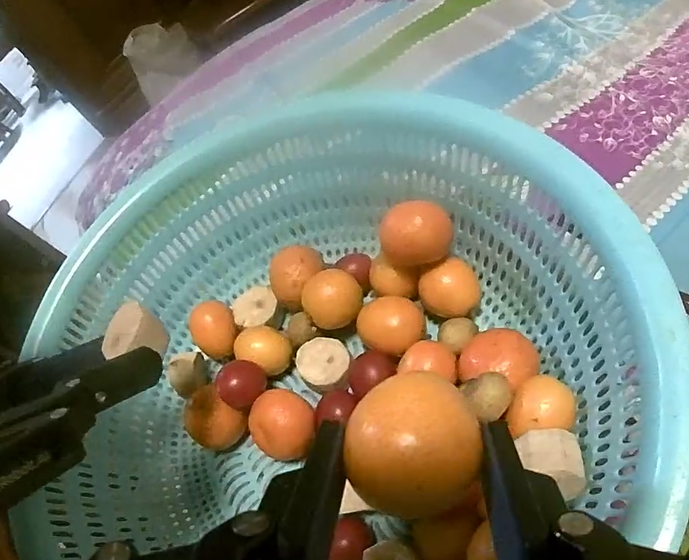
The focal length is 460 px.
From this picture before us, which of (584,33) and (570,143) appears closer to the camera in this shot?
(570,143)

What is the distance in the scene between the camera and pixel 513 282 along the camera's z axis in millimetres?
253

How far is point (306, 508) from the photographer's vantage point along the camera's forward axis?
0.270ft

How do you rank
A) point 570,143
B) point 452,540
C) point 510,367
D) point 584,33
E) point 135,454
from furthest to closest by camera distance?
point 584,33 → point 570,143 → point 135,454 → point 510,367 → point 452,540

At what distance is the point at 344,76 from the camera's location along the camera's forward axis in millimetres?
429

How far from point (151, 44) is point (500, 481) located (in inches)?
53.33

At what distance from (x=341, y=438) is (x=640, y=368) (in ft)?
0.38

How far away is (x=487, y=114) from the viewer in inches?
8.62

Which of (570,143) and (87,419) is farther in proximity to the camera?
(570,143)

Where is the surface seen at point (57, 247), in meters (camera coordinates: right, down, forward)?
(-1.143, -0.158, 1.570)

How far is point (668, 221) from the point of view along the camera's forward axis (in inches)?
9.72

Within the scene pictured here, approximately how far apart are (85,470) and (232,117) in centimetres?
36.2

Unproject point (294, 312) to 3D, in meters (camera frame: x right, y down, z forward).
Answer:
(-0.032, 0.020, 0.296)

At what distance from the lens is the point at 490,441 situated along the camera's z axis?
10.2 centimetres

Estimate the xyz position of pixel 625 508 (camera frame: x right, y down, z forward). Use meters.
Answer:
(0.095, 0.077, 0.121)

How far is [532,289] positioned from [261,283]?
0.597 feet

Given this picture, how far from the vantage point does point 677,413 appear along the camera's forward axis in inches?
4.76

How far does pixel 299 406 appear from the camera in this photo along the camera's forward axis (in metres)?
0.25

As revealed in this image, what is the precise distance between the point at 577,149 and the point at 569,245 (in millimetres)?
149

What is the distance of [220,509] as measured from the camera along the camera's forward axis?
257 millimetres

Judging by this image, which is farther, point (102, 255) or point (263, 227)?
point (263, 227)

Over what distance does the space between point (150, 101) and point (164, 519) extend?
4.189 ft

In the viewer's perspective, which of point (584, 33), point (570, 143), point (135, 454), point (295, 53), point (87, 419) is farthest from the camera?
point (295, 53)
